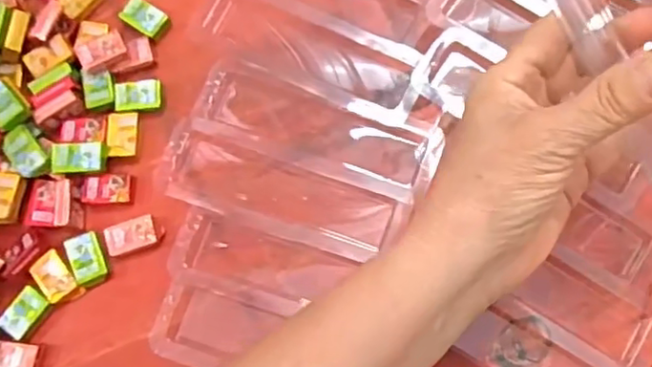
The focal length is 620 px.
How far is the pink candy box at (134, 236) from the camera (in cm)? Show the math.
Edge pixels: (104, 245), (156, 227)
Actual size ≈ 2.9 cm
Size in pixels = sqrt((156 - 104)^2 + (245 - 227)^2) = 55 px
Depth = focal length * actual size / size in pixels = 620 * 2.9 / 55 = 32.7 cm
